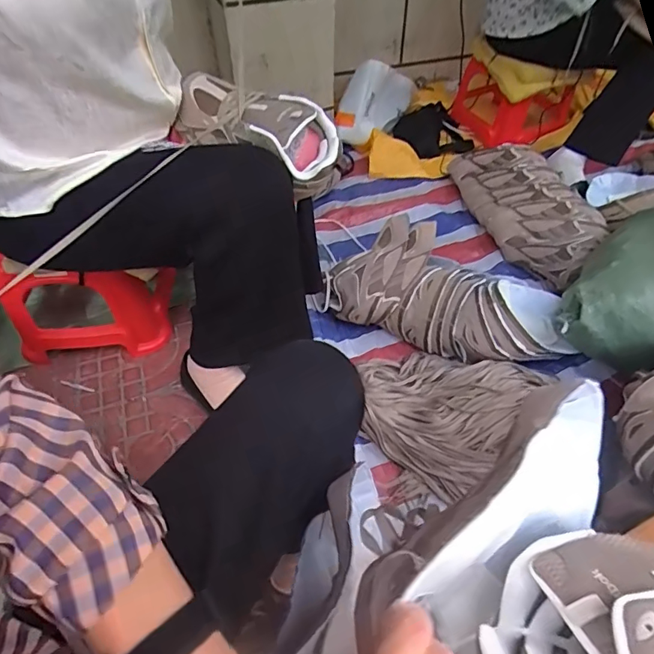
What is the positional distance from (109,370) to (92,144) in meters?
0.532

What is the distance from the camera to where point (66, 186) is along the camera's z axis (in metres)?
0.661

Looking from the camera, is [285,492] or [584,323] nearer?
[285,492]

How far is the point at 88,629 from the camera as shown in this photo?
238mm

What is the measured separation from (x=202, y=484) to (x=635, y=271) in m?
0.840

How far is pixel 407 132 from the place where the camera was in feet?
5.584

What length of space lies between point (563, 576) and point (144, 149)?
70.6 cm

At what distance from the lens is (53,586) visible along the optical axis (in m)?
0.237

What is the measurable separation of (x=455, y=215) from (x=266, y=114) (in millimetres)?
794

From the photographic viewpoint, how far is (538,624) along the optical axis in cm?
32.2

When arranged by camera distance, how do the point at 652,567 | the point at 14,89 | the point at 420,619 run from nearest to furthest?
1. the point at 420,619
2. the point at 652,567
3. the point at 14,89

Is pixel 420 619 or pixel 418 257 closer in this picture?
pixel 420 619

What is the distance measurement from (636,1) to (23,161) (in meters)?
1.439

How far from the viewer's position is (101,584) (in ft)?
0.797

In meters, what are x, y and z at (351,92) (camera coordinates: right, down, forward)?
(0.082, -0.788, 1.609)

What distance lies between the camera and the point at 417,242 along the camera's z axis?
3.305ft

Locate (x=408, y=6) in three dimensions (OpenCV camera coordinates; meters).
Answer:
(0.287, -1.125, 1.683)

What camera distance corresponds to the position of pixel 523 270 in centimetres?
117.4

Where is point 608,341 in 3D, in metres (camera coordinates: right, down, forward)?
(0.514, 0.027, 0.876)

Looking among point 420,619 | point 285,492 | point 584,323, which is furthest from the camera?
point 584,323

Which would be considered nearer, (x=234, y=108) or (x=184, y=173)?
(x=184, y=173)

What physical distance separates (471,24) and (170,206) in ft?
5.304

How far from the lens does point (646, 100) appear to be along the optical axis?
1.340 metres
